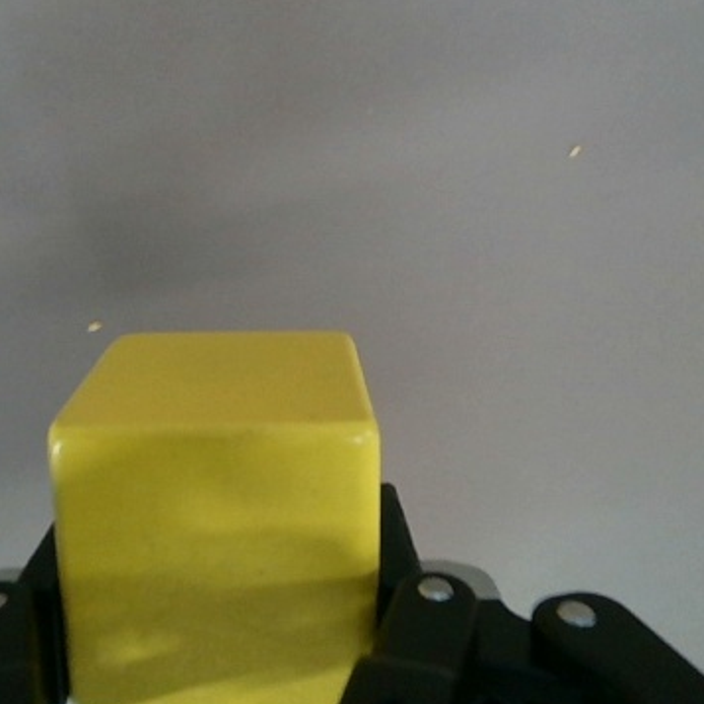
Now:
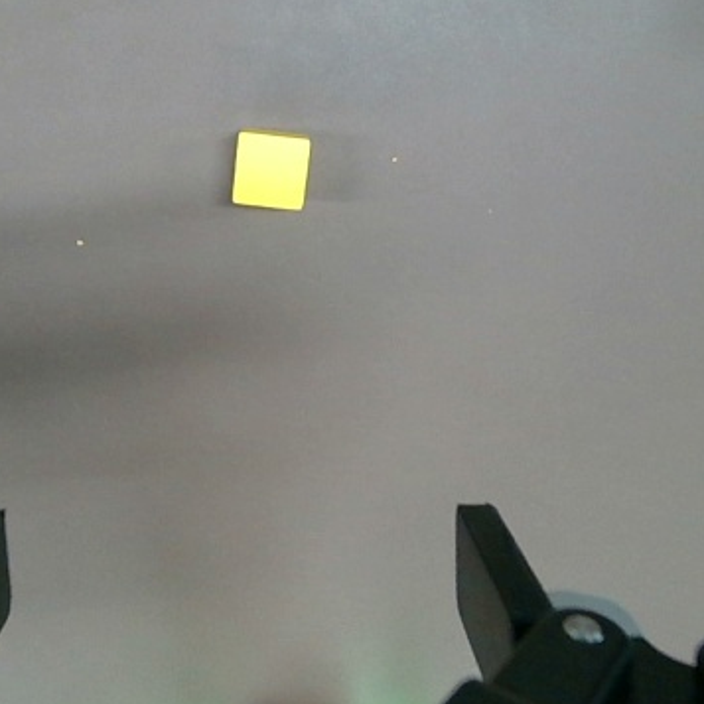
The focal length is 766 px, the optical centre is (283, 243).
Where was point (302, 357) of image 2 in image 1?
[438, 444]
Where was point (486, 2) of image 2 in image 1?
out of view
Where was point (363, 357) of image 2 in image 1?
[529, 436]
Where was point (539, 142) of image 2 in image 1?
out of view
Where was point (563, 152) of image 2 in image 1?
out of view
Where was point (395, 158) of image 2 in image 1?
[572, 154]
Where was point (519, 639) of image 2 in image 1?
on the gripper
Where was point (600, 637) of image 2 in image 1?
on the gripper
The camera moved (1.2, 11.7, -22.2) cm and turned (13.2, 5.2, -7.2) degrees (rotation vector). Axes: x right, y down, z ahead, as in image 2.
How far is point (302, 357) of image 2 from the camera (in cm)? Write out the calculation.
Same point in image 1: (438, 444)
Lens distortion: small
Without the rotation = (438, 444) rotated by (-13.2, -5.2, 7.2) degrees = (338, 660)
Disparity in y = 660 − 357 = 303 px
Pixels from centre = 660 − 243 = 417 px
Depth = (focal length × move down − pixels from centre × move ahead) / disparity = (766 × 11.7 − 417 × (-22.2)) / 303 = (8962.2 − (-9257.4)) / 303 = 18219.6 / 303 = 60.1 cm
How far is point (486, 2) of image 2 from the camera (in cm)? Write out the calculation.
Same point in image 1: out of view, so can't triangulate
Depth ≈ 54.0 cm
